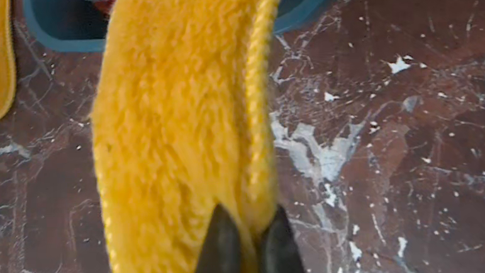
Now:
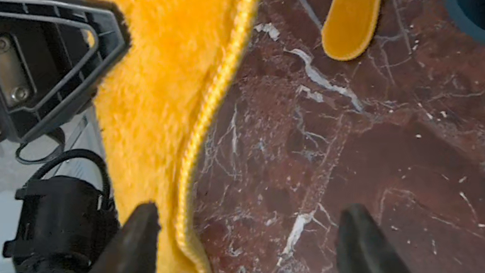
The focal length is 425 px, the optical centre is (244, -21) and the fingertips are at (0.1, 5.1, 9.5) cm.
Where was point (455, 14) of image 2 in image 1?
[40, 36]
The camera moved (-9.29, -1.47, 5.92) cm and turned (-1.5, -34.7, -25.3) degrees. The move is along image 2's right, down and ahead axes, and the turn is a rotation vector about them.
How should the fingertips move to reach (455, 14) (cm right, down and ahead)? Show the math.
Match in image 1: (40, 36)
Lens distortion: small
With the camera's turn undone = (40, 36) rotated by (1.5, 34.7, 25.3) degrees = (302, -10)
Parallax in x = 302 - 455 = -153 px
Pixels from centre = 302 - 244 = 58 px
Depth = (focal length * move right - pixels from centre * move ahead) / parallax = (425 * (-9.29) - 58 * 5.92) / (-153) = (-3948.25 - 343.36) / (-153) = -4291.61 / (-153) = 28.0 cm
Right of the camera = (x - centre x) * depth / focal length = (455 - 244) * 28.0 / 425 = 13.9 cm
Down from the camera = (y - centre y) * depth / focal length = (14 - (-21)) * 28.0 / 425 = 2.3 cm
From the fingertips = (right, down, depth) - fingertips = (13.9, 2.3, 28.0) - (0.1, 5.1, 9.5) = (13.8, -2.8, 18.5) cm
Is that point where the fingertips would close? no
